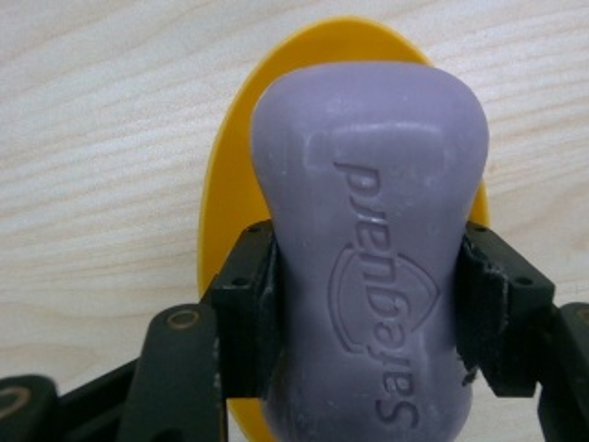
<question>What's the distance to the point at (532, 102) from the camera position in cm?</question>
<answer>Approx. 15.2 centimeters</answer>
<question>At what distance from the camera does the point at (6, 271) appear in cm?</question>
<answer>Approx. 16.2 centimeters</answer>
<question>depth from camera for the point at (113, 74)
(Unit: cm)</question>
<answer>Approx. 15.4 centimeters</answer>
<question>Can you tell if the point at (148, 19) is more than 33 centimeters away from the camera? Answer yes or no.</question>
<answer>No</answer>
